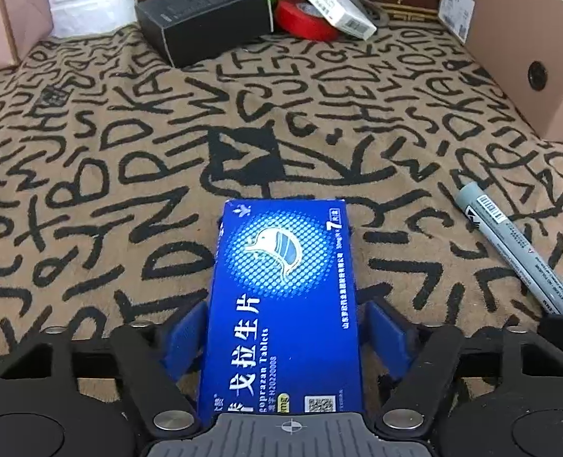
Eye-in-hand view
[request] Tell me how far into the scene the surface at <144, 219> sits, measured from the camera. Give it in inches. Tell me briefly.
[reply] 7.8 in, roughly.
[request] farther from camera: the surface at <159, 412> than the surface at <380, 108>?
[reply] no
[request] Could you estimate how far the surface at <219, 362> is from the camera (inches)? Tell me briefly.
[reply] About 5.1 in from the camera.
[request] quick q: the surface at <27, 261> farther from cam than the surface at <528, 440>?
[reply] yes
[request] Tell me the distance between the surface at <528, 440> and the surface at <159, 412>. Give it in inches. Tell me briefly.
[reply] Somewhere around 2.6 in.
